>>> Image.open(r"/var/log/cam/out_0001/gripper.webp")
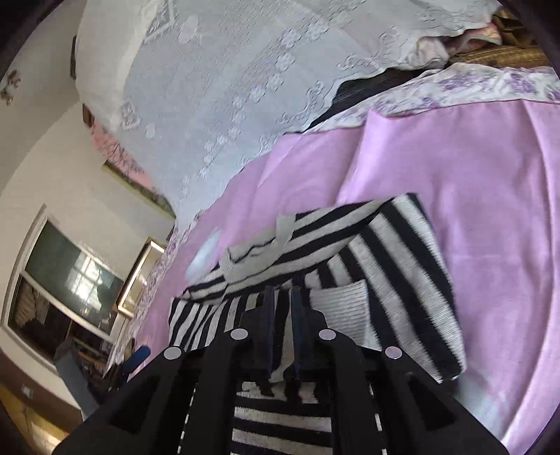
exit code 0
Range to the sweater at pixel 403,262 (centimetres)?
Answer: 13.8 centimetres.
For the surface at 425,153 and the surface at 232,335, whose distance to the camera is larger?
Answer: The surface at 425,153.
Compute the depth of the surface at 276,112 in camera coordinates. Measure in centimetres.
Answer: 48.7 centimetres.
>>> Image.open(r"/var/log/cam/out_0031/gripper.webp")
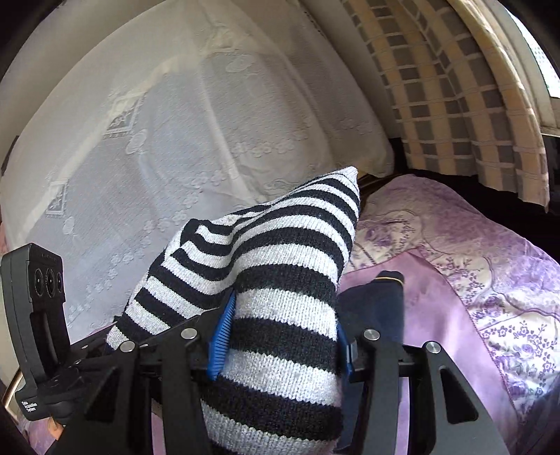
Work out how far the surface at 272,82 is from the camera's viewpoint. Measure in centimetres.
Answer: 48.5 centimetres.
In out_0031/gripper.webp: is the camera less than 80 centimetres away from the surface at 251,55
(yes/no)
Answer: Yes.
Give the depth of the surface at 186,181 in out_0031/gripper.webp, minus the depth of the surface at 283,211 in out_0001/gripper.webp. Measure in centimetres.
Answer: 20.1 centimetres.
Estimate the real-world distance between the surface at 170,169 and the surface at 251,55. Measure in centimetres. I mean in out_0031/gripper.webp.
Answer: 41.4 centimetres.
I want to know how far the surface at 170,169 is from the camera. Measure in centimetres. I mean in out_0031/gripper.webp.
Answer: 52.3 centimetres.
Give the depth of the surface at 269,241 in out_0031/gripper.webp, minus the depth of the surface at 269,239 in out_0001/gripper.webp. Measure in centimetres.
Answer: -18.5 centimetres.
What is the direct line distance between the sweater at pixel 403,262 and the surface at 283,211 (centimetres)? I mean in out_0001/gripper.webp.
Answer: 22.0 centimetres.
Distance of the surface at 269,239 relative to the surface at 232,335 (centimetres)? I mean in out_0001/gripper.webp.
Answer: 22.9 centimetres.
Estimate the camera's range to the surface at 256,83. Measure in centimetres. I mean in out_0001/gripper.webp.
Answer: 42.6 centimetres.
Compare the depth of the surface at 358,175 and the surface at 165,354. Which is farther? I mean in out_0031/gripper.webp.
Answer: The surface at 358,175.
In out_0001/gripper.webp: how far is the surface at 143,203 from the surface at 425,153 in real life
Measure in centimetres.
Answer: 174.8 centimetres.
